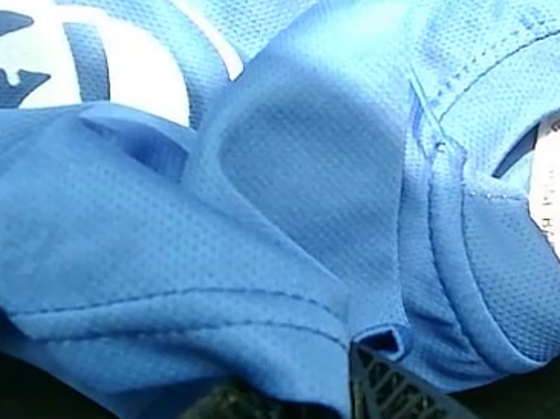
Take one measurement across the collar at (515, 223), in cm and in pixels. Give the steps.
Real size ≈ 8.0 cm
Edge pixels: (503, 372), (531, 31)
Size in the image = √((531 − 503)² + (372 − 31)²) = 342 px
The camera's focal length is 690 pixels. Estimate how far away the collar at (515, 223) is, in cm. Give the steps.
Distance = focal length × real size / size in the image = 690 × 8.0 / 342 = 16.1 cm
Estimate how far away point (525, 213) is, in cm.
15.8
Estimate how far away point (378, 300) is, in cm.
14.6
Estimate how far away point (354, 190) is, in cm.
14.2
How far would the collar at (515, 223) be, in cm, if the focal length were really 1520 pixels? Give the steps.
Distance = focal length × real size / size in the image = 1520 × 8.0 / 342 = 35.6 cm
